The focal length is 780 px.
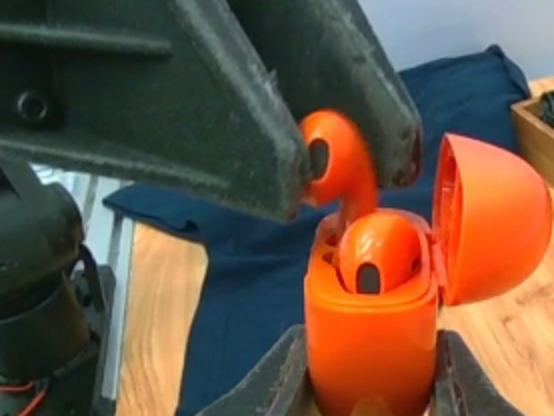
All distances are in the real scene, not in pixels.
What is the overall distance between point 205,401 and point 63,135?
1.135ft

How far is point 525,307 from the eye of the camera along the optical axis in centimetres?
49.8

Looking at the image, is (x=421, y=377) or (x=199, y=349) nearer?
(x=421, y=377)

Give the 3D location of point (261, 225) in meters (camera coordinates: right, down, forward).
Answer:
(-0.011, 0.014, 0.617)

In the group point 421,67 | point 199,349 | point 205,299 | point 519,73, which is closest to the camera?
point 199,349

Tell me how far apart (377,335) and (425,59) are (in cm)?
71.6

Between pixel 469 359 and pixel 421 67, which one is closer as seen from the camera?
pixel 469 359

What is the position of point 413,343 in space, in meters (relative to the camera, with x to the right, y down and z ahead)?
(0.020, 0.020, 0.111)

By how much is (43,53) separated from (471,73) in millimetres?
596

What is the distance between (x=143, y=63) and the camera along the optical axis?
0.143 metres

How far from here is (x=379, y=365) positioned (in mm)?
111

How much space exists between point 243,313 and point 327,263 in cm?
43.4

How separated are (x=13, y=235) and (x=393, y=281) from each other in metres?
0.386

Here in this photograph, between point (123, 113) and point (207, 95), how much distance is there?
0.027 meters

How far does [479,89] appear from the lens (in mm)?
682

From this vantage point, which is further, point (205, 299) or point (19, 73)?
point (205, 299)

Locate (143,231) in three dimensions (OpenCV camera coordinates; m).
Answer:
(-0.111, 0.020, 0.688)

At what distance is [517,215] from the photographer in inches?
4.26

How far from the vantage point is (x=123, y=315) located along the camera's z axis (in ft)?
1.946

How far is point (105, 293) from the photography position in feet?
1.990

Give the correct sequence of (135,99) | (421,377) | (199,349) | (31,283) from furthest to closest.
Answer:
(199,349) > (31,283) > (135,99) > (421,377)

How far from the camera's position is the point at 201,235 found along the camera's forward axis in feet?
2.092

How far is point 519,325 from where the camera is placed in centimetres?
48.4
